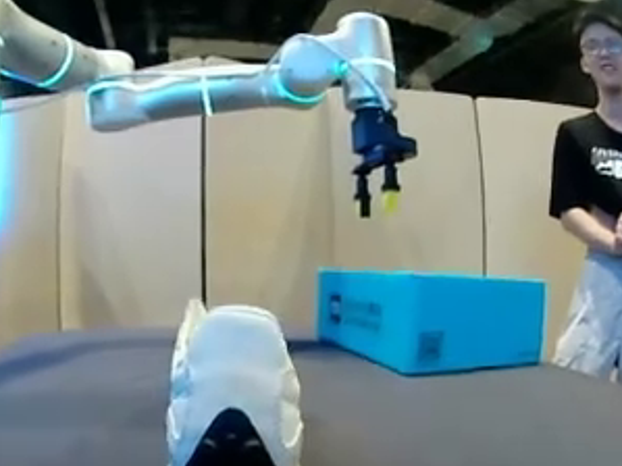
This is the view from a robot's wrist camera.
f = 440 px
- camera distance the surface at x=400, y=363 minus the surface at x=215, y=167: -4.1ft
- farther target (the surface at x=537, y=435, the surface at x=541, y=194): the surface at x=541, y=194
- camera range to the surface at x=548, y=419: 1.3ft
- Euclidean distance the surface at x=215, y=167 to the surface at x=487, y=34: 14.7ft
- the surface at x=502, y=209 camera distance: 7.2ft
